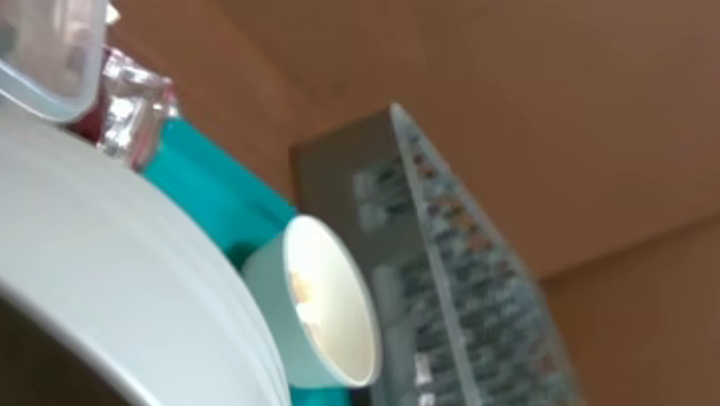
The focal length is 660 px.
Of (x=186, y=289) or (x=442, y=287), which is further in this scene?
(x=442, y=287)

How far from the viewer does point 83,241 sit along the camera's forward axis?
0.073 m

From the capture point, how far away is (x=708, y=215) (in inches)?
44.69

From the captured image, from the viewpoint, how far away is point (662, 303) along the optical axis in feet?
3.829

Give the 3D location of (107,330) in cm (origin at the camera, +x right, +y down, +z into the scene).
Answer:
(-2.6, 1.3, 6.3)

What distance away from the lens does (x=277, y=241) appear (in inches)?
16.32

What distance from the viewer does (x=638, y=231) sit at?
1.137 meters

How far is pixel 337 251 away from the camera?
1.590 ft

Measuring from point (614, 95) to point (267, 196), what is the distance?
0.530 meters

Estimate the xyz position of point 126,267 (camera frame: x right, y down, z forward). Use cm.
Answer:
(-2.8, 0.8, 7.5)

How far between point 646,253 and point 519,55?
0.615m

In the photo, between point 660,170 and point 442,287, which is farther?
point 660,170

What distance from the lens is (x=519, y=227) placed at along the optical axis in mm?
1055

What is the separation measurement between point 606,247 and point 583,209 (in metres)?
0.153

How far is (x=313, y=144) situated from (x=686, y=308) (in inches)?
32.37

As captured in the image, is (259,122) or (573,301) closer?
(259,122)

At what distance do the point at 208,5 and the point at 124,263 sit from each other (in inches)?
22.31

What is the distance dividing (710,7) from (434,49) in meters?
0.300

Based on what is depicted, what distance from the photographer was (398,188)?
0.556 m

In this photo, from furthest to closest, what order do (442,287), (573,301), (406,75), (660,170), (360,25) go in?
(573,301) → (660,170) → (406,75) → (360,25) → (442,287)

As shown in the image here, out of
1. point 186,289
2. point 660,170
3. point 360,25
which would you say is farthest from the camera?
point 660,170

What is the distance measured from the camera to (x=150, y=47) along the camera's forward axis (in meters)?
0.466

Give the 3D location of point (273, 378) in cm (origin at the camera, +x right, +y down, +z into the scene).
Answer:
(-1.3, 2.6, 9.4)
